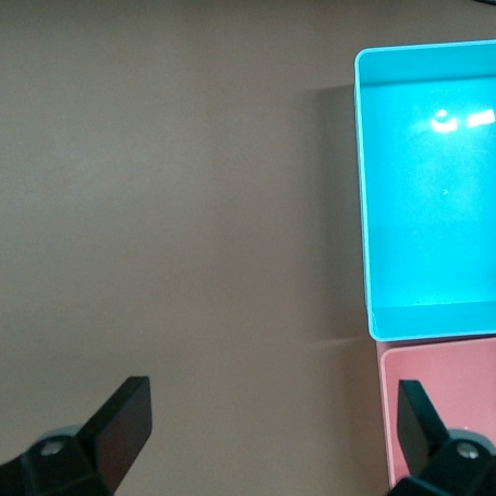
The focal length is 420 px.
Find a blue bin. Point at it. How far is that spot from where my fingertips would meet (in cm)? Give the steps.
Where the fingertips would meet: pixel (278, 389), depth: about 16.4 cm
Blue bin: pixel (469, 125), depth: about 54.7 cm
Ahead = object depth - fingertip depth = 54.7 - 16.4 = 38.3 cm
Right of the fingertips: about 22.4 cm
Down from the fingertips: about -20.3 cm
Distance = sqrt(ahead^2 + right^2 + down^2) = sqrt(38.3^2 + 22.4^2 + (-20.3)^2) = 48.8 cm
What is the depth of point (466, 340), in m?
0.48
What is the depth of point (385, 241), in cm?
56.2
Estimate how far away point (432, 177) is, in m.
0.55
